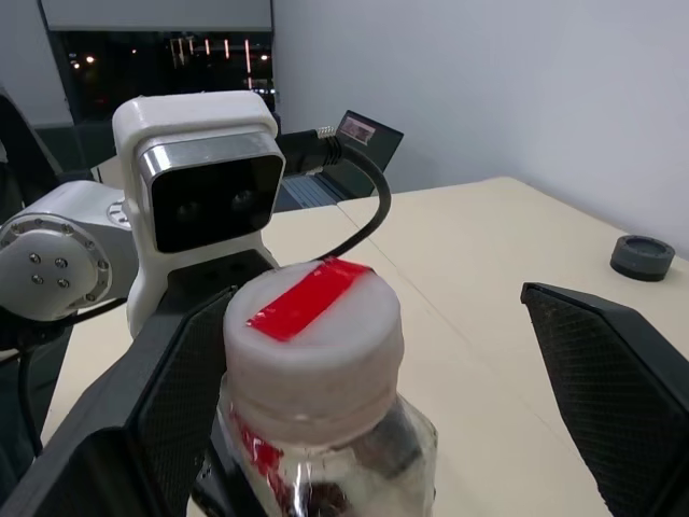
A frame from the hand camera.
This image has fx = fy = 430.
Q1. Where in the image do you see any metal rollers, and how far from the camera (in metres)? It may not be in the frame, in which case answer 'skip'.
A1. skip

Q2. Of pixel (x=565, y=396) and pixel (x=150, y=108), which lies nearer to the camera?
A2. pixel (x=565, y=396)

Q3. At which pixel can you see a red strip, and how far away, in metres? It may not be in the frame, in which case answer 'skip'.
A3. (x=307, y=301), 0.091 m

